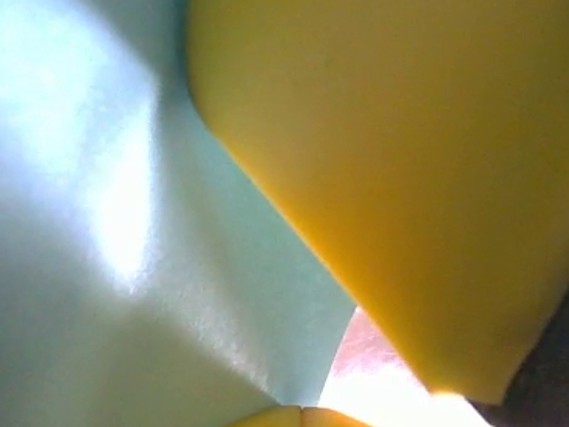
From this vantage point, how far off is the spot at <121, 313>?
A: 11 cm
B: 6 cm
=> B: 6 cm
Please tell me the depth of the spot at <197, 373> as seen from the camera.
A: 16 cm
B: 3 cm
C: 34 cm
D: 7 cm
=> D: 7 cm
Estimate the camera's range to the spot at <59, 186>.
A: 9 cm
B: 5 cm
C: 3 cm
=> B: 5 cm
